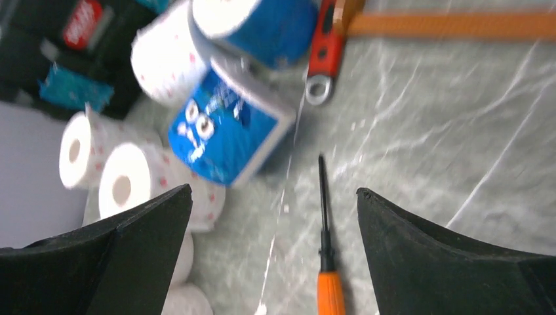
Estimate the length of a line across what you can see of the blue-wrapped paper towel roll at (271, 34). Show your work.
True size ≈ 12.2 cm
Edge pixels: (204, 34), (312, 34)
Size in pixels = 312 − 204 = 108 px
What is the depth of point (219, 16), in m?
0.289
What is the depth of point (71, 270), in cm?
6.6
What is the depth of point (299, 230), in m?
0.325
